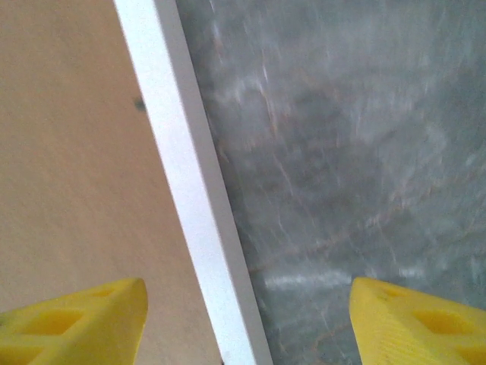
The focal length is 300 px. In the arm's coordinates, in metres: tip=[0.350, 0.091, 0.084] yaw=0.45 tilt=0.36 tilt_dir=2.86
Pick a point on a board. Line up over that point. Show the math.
Board: at (76, 152)
Spot straight below the gripper: (282, 218)
Offset right in the picture ≈ -0.121 m
Offset up in the picture ≈ 0.034 m
Picture right, in the arm's axes = (cos(yaw), sin(yaw)) = (cos(0.45), sin(0.45)) = (0.900, 0.435)
Picture up, in the arm's axes = (-sin(yaw), cos(yaw)) = (-0.435, 0.900)
Move = offset right × picture right + offset up × picture up = -0.121 × (0.900, 0.435) + 0.034 × (-0.435, 0.900) = (-0.124, -0.022) m
New position = tip + move = (0.350, 0.091) + (-0.124, -0.022) = (0.226, 0.069) m
Distance to move = √((-0.124)² + (-0.022)²) = 0.126 m
Already lined up (within 0.02 m)? 0.126 ≥ 0.02, so no
